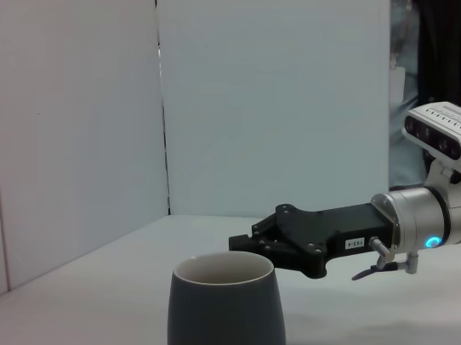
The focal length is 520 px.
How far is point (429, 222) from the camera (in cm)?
44.7
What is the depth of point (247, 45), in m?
0.868
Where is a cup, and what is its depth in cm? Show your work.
Pixel: (224, 319)
Edges: (168, 314), (282, 314)
Span in pixels = 282 - 168 = 114 px
True span ~ 8.7 cm
Distance from the camera = focal length * true span / span in pixels = 520 * 8.7 / 114 = 39.7 cm
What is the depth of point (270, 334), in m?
0.383
